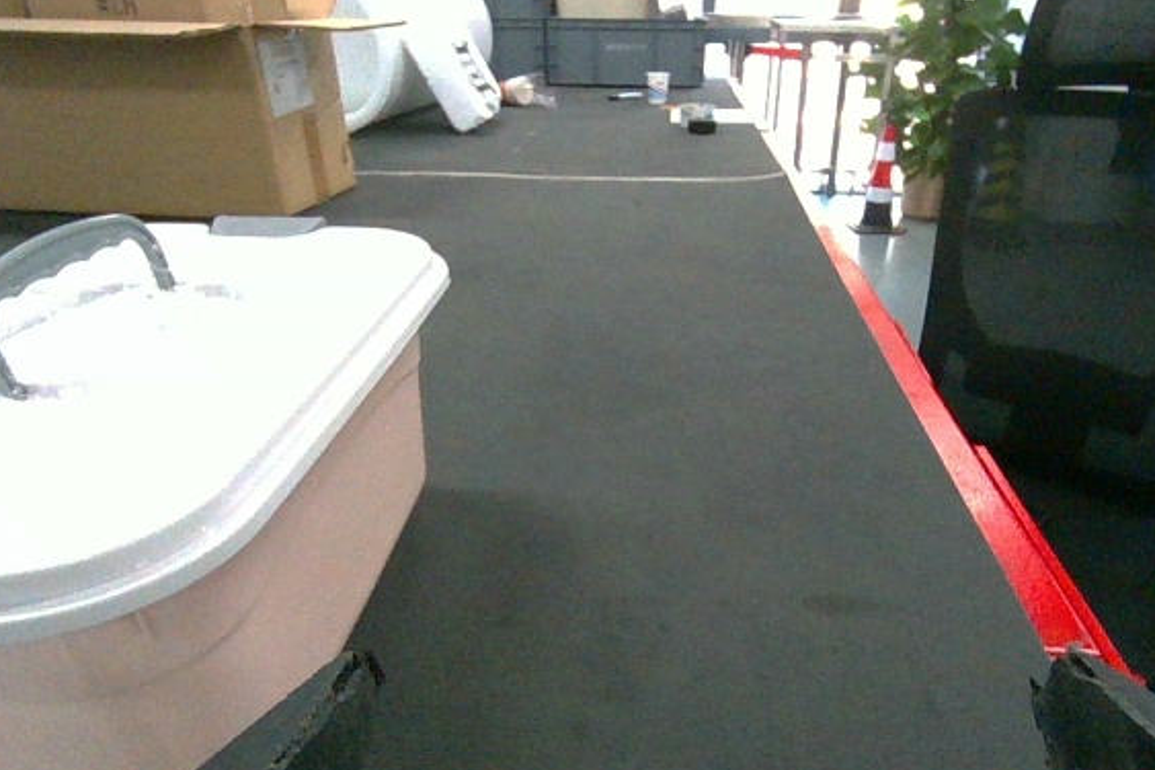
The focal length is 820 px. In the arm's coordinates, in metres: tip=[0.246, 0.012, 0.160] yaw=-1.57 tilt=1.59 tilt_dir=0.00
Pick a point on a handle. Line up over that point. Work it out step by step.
Handle: at (37, 257)
Spot straight below the gripper: below the picture
Gap right in the picture ≈ -0.246 m
Gap up in the picture ≈ 0.243 m
Picture right, in the arm's axes = (cos(yaw), sin(yaw)) = (cos(-1.57), sin(-1.57)) = (0.001, -1.000)
Picture up, in the arm's axes = (-sin(yaw), cos(yaw)) = (1.000, 0.001)
Move = gap right * picture right + gap up * picture up = -0.246 * (0.001, -1.000) + 0.243 * (1.000, 0.001) = (0.243, 0.246) m
New position = tip + move = (0.246, 0.012) + (0.243, 0.246) = (0.489, 0.258) m
Length of the move = sqrt(0.243^2 + 0.246^2) = 0.346 m
Lined up already (within 0.02 m)? 0.346 >= 0.02, so no
